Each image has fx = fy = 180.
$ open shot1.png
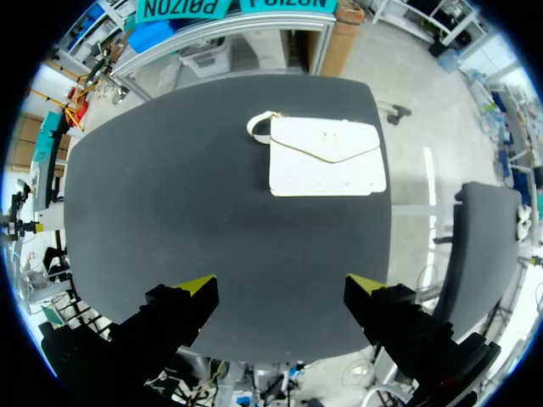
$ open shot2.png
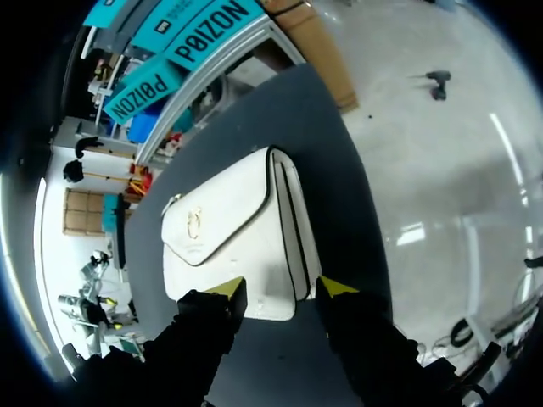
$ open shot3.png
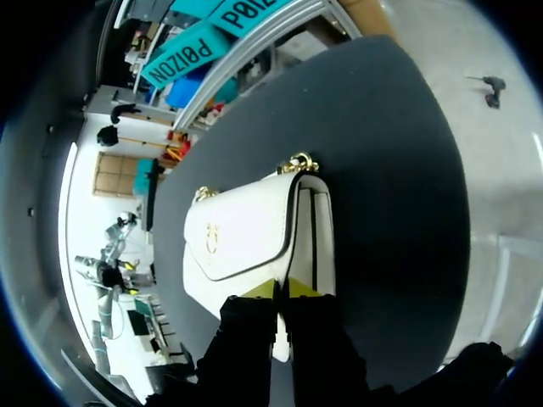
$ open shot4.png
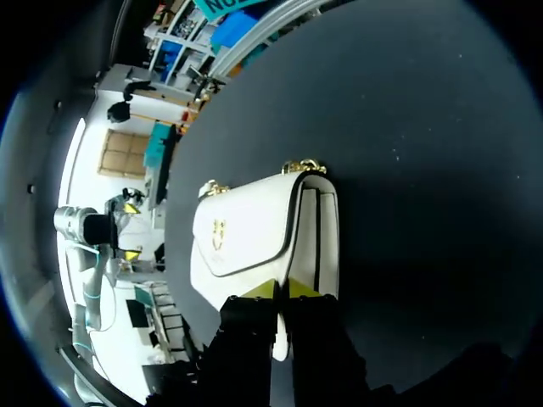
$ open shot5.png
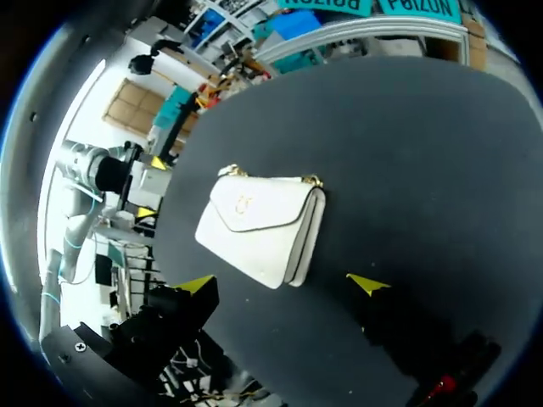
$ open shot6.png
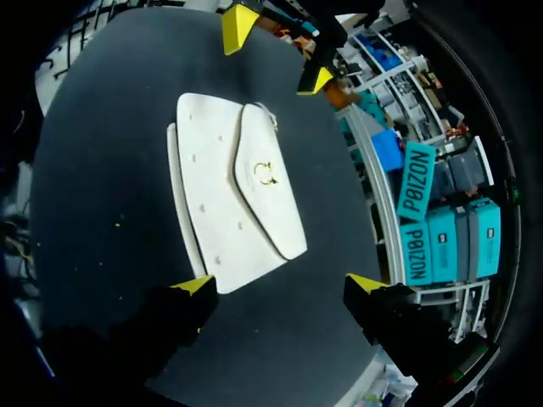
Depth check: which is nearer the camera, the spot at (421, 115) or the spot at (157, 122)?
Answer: the spot at (157, 122)
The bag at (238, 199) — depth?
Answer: 16.4 centimetres
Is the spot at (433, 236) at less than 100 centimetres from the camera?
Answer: yep
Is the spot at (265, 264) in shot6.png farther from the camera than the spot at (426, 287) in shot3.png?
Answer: yep
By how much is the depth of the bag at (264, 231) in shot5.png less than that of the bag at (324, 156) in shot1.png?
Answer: 4.7 centimetres
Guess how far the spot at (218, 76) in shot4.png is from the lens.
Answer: 68.6 centimetres
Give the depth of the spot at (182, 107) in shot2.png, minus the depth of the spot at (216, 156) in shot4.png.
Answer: 24.2 centimetres
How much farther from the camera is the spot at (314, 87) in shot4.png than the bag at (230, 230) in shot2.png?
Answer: 4.1 centimetres
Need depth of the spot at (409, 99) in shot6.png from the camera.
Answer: 168.0 centimetres
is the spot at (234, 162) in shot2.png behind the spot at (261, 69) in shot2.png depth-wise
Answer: nope
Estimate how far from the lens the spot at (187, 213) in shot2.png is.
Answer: 17.4 centimetres
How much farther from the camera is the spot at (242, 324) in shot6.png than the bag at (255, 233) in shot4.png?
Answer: 5.7 centimetres
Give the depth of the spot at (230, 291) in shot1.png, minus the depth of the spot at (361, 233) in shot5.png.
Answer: 12.4 centimetres
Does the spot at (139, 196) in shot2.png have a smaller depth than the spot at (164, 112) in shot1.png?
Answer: nope
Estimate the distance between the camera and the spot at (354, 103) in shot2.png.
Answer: 80.1 centimetres
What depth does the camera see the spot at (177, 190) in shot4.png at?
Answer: 55.1 centimetres
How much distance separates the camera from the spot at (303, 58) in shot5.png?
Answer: 142.0 centimetres
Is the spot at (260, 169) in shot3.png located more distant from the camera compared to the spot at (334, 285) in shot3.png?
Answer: yep
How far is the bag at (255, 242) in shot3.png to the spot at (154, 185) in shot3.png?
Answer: 173.4 centimetres
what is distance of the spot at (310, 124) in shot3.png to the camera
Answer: 16.8 centimetres
